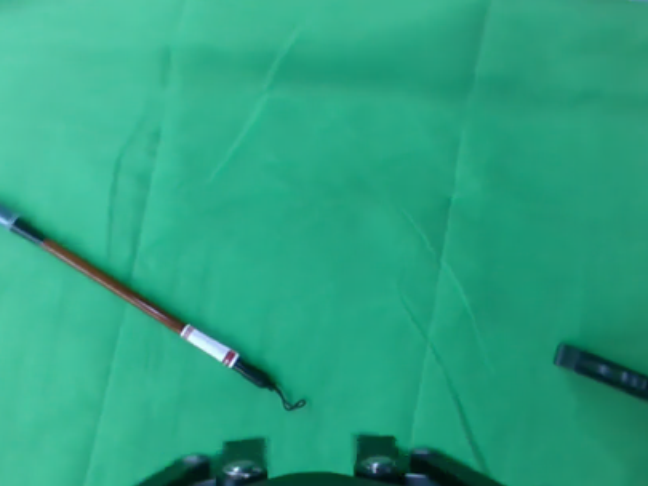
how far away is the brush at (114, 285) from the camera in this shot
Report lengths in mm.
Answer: 426 millimeters
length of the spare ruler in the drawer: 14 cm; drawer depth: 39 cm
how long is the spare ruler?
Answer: 14 cm
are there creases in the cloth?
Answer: yes, there are several creases running across the cloth.
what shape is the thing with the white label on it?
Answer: it's long, thin and straight, like a stick.
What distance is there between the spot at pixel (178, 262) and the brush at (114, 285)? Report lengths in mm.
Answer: 39 millimeters
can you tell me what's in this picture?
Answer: a brown-handled brush with a black hanging loop lies on a creased green cloth, with a dark object at the right edge and parts of a black gripper at the bottom.
